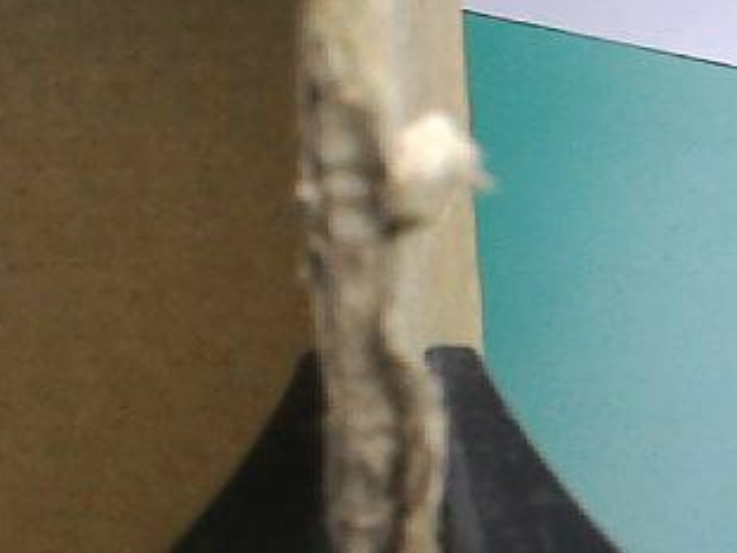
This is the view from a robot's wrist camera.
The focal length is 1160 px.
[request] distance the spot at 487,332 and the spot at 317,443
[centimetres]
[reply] 46.7 cm
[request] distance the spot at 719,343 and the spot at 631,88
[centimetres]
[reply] 15.6 cm
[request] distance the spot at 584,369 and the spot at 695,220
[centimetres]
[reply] 10.0 cm
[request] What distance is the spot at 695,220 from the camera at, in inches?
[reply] Approximately 22.8 in.
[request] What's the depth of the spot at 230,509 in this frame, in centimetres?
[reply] 8.9 cm or so.
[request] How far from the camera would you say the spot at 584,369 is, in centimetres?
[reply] About 54.6 cm.
